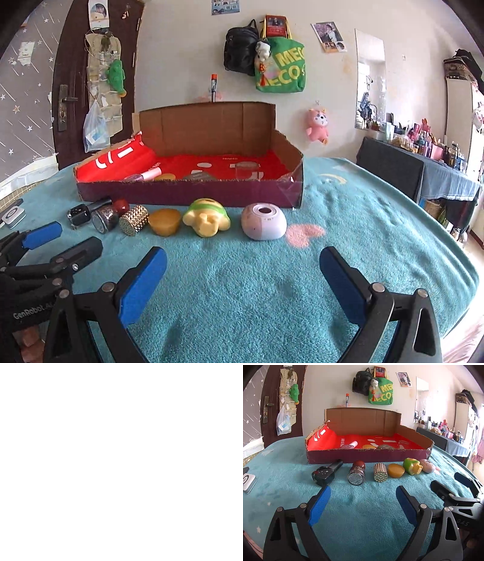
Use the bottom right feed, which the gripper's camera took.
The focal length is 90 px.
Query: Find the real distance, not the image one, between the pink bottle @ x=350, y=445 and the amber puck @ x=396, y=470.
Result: 15.0 centimeters
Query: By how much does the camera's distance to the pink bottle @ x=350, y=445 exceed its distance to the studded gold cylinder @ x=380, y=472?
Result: 10.7 centimeters
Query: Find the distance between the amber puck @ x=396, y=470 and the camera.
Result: 17.6 centimeters
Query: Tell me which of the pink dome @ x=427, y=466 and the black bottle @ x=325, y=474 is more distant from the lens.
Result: The pink dome
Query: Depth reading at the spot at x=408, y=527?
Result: 8.6 centimeters
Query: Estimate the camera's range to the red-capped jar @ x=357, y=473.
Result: 15.1 centimeters
